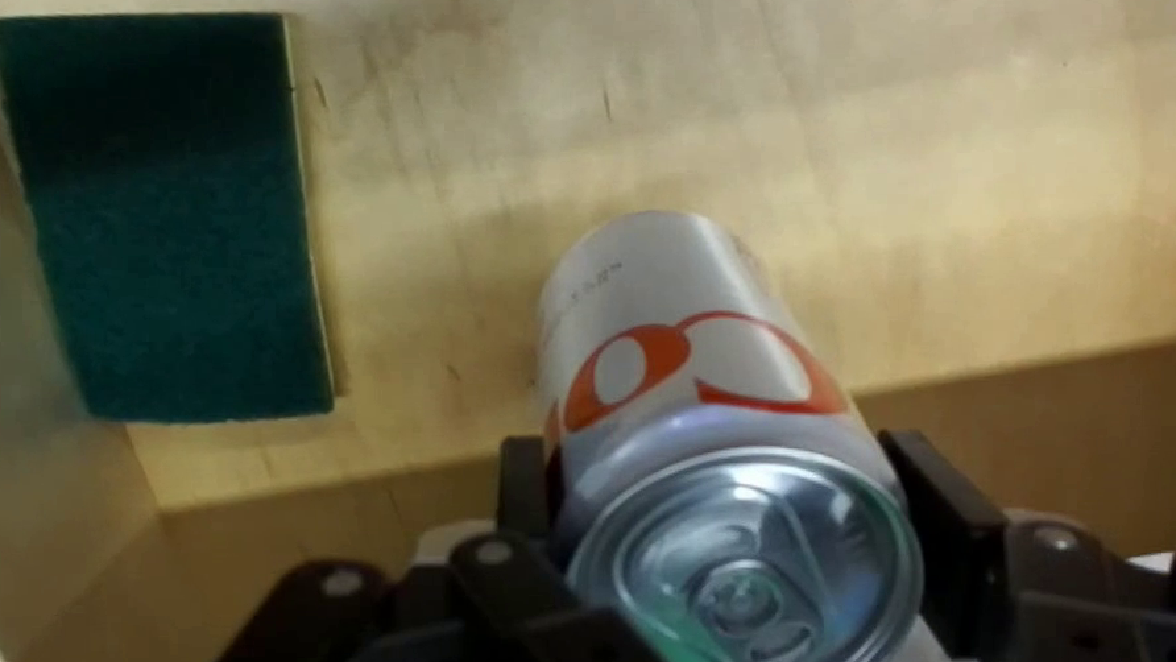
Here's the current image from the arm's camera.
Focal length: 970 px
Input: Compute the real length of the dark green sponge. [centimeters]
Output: Approximately 11.1 centimetres.
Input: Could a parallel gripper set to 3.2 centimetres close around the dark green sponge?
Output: no
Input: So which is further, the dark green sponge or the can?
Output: The farther one is the dark green sponge.
